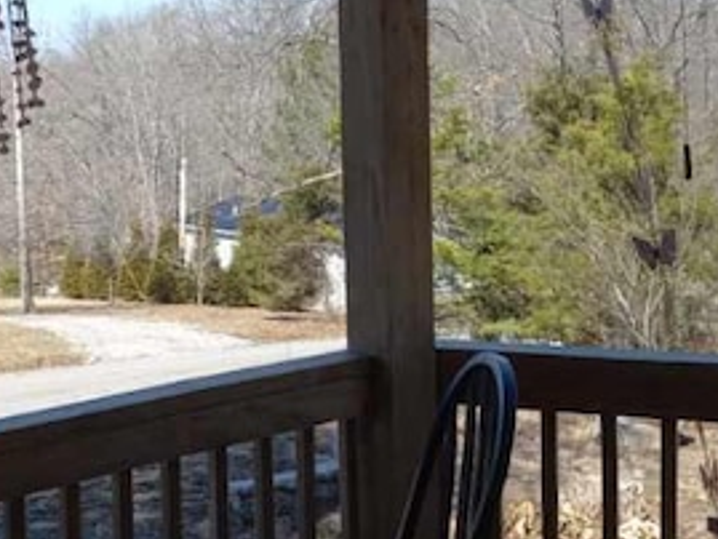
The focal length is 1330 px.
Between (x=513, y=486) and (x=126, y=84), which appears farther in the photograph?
(x=126, y=84)

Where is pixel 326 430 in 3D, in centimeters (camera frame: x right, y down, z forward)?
(-18, 87, 726)

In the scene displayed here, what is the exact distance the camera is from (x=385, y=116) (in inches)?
102

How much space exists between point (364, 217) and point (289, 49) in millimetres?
6984

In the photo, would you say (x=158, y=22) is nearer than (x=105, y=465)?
No

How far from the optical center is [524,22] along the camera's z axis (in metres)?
8.54

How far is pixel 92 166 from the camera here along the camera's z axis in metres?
8.03

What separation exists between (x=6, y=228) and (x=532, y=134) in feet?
10.4

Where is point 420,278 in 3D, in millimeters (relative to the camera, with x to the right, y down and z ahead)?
(118, 17, 2672)

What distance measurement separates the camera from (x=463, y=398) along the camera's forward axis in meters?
2.36

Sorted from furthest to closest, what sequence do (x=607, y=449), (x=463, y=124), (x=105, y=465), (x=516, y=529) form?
1. (x=463, y=124)
2. (x=516, y=529)
3. (x=607, y=449)
4. (x=105, y=465)

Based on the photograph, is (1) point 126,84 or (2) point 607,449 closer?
(2) point 607,449

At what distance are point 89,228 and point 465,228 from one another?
239 centimetres

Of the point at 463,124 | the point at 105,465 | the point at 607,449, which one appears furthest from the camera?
the point at 463,124

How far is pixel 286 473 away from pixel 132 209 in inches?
105

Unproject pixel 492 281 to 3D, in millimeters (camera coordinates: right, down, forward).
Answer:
(775, 66, 8054)

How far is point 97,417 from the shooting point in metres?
2.21

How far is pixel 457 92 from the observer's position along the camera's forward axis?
8438 millimetres

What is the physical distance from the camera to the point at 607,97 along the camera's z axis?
7.67 m

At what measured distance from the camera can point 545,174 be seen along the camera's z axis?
7813mm

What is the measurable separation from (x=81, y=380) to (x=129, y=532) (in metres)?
6.54

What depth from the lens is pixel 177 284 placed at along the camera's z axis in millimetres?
9848

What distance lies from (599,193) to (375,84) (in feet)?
16.8
